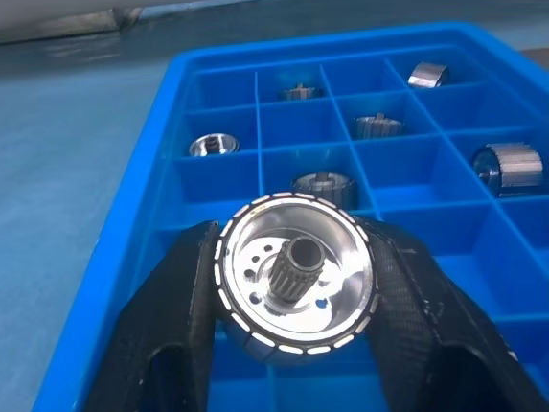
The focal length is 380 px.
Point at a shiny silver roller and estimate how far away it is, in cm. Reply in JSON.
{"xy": [295, 286], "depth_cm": 8.0}
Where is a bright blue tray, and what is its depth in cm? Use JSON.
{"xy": [224, 80], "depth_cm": 29.7}
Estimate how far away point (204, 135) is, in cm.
26.6
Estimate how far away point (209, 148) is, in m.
0.245
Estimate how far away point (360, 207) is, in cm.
19.6
